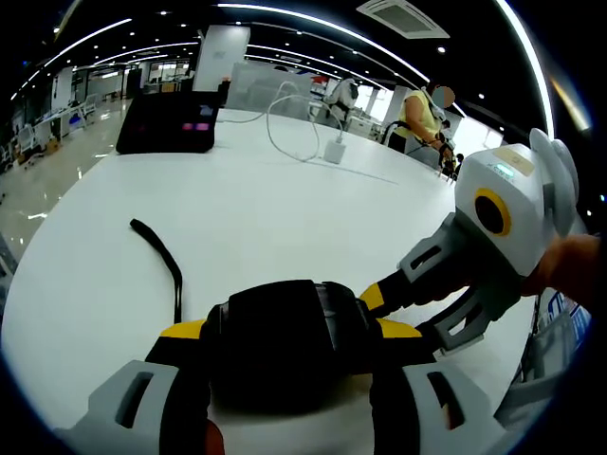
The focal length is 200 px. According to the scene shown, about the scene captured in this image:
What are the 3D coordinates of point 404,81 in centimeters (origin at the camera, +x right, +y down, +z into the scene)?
(312.5, -432.5, 404.1)

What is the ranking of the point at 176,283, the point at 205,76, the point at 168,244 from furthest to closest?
the point at 205,76 → the point at 168,244 → the point at 176,283

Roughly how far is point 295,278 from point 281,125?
688 millimetres

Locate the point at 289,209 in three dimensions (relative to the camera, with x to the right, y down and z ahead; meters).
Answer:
(-0.011, -0.027, 0.278)

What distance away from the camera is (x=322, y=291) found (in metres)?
0.085

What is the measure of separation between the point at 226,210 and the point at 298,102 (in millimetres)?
1061

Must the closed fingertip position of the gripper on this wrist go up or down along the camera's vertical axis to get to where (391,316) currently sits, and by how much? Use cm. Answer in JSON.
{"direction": "down", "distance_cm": 3.3}

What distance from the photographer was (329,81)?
186.48 inches

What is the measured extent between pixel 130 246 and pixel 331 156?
0.453 metres

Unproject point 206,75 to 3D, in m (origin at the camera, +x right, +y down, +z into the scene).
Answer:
(-2.094, -3.522, 3.196)

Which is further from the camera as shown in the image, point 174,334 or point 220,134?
point 220,134

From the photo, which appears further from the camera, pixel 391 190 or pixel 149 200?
pixel 391 190

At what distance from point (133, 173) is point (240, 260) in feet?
0.895

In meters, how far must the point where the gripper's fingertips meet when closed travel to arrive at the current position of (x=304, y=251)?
0.114

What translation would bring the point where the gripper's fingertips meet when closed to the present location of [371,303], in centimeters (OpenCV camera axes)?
(5.2, -0.2, 2.2)

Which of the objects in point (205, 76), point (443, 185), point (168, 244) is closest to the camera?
point (168, 244)

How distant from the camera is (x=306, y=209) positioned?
0.960 ft

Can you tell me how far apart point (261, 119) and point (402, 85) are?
250.04 inches

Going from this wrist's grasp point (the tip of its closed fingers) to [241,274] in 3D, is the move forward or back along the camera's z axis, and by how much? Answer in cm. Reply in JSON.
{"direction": "forward", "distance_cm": 6.4}

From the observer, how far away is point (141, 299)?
0.408 feet

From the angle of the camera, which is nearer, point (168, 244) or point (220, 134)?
point (168, 244)

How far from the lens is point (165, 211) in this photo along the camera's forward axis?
212 mm

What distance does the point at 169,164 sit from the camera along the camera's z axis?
0.300m

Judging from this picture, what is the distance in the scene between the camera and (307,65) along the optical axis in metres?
4.562

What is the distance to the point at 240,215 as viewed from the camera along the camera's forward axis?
0.243 m

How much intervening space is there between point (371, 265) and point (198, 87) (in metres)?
5.112

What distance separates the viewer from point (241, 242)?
0.690 ft
